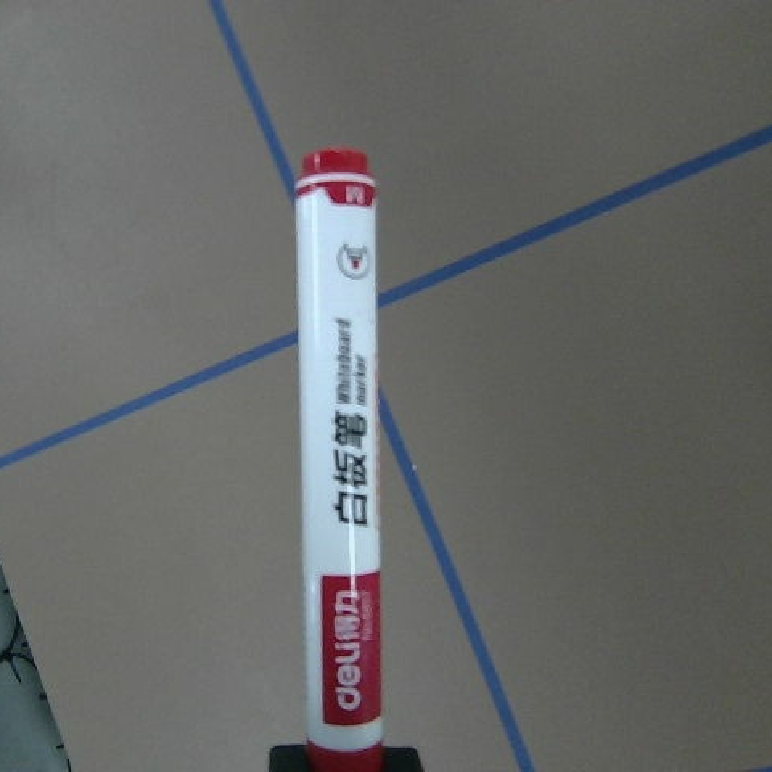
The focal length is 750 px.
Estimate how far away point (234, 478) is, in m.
0.62
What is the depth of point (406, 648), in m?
0.58
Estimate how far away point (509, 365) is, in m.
0.54
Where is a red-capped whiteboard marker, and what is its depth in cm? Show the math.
Pixel: (333, 185)
Endpoints: (302, 460), (376, 459)
Apparent size = sqrt((376 - 302)^2 + (460 - 459)^2) = 74 px
Physical size ≈ 1.4 cm
Depth = focal length * physical size / apparent size = 750 * 1.4 / 74 = 14.2 cm
